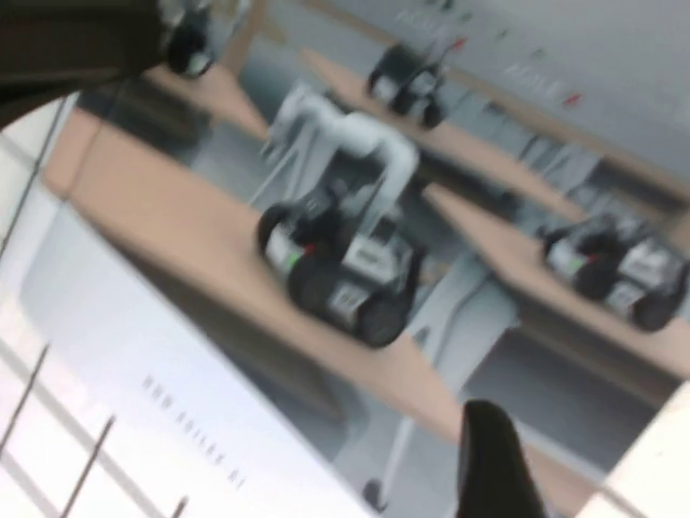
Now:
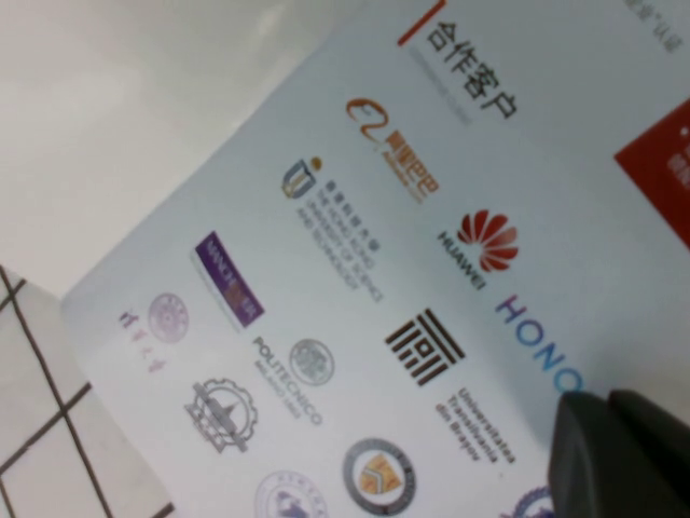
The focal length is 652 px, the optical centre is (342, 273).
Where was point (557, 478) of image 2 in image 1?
on the gripper
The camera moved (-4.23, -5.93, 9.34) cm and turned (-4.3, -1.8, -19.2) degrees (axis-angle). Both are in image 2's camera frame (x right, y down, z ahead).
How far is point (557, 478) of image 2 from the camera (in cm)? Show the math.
In image 1: it moves with the camera, so can't triangulate
Depth ≈ 11.5 cm
